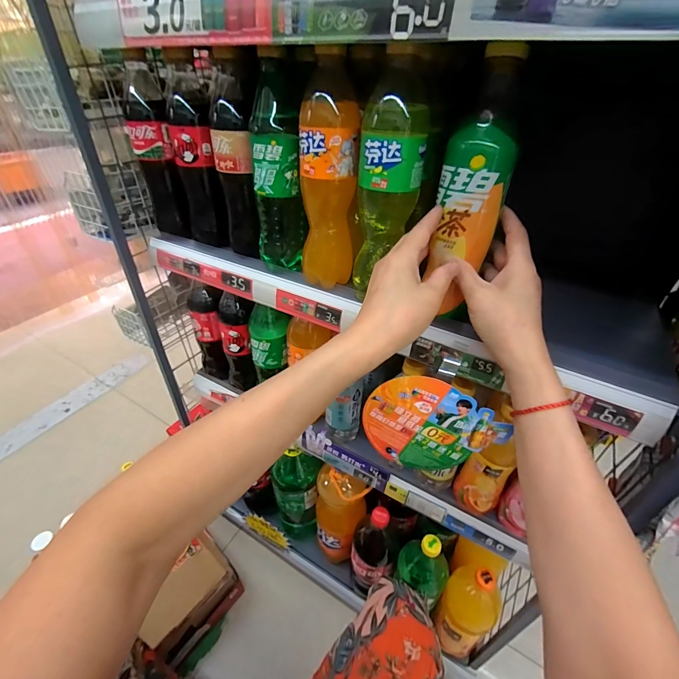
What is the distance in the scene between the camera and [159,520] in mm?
210

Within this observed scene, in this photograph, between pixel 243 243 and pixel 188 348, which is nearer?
pixel 243 243

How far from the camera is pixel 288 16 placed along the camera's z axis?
28.3 cm

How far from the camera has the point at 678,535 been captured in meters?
0.287

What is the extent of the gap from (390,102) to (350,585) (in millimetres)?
857

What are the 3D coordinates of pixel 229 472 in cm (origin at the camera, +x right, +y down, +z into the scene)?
(-7.2, 8.8, 22.9)

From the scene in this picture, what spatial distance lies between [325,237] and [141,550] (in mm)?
339

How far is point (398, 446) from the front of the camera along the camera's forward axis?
0.357 meters

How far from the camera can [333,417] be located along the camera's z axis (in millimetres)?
573

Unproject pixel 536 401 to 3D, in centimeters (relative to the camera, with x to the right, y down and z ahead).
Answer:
(15.5, 4.8, 27.3)

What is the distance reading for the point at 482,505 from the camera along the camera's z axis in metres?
0.503

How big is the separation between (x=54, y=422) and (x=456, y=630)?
52.93 inches

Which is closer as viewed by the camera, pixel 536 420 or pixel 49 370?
pixel 536 420

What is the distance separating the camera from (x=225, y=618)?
0.833 meters

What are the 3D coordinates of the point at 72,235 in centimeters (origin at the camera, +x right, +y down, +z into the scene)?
(-139.3, -54.2, 181.3)

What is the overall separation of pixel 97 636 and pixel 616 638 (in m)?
0.292

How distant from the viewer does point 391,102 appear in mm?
307

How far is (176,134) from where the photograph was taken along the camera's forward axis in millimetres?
445

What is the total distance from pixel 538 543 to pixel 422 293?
8.06 inches

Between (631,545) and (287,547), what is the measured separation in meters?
0.756

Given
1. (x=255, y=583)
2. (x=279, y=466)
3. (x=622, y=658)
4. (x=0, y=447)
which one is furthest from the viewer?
(x=0, y=447)

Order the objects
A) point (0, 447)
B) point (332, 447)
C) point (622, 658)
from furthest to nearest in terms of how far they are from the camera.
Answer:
point (0, 447)
point (332, 447)
point (622, 658)

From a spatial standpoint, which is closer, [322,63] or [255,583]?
[322,63]
